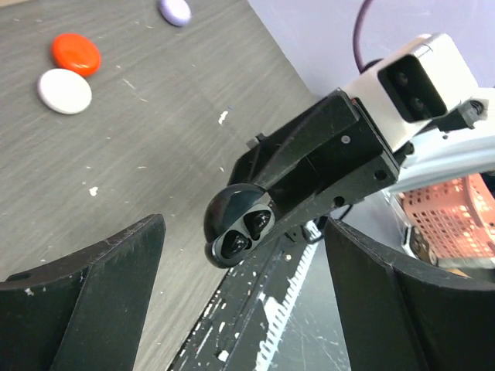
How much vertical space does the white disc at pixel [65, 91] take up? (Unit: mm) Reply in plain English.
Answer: Its top is 19 millimeters up.
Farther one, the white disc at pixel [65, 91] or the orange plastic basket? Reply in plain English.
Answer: The orange plastic basket, by depth.
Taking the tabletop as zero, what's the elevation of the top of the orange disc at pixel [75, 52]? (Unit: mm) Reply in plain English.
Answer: Its top is 21 millimeters up.
